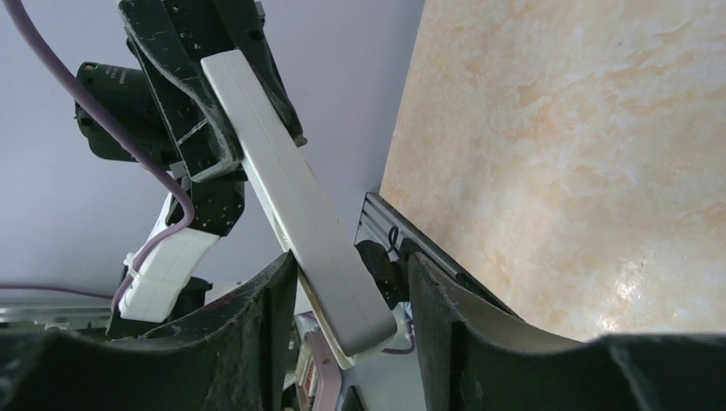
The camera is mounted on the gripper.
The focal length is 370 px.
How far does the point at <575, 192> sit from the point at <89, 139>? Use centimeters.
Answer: 43.4 centimeters
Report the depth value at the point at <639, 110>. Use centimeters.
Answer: 32.5 centimeters
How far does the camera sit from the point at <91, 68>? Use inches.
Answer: 10.3 inches
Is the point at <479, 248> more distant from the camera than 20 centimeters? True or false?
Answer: true
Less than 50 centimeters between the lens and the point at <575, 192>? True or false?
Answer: true
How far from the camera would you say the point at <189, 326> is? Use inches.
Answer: 3.0 inches
